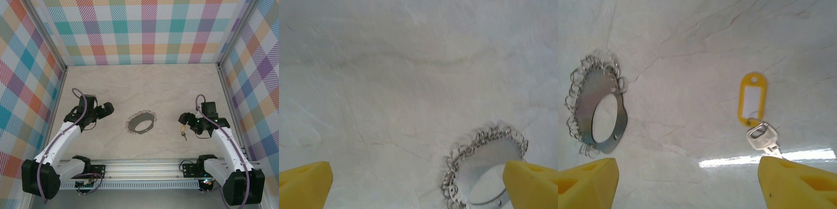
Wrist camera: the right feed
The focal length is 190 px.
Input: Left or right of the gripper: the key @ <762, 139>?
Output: right
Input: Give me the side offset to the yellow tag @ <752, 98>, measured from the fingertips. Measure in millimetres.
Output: right by 59
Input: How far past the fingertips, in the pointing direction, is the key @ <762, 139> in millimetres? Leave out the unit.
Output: 65
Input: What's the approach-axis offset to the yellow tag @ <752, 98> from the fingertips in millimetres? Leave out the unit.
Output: 79
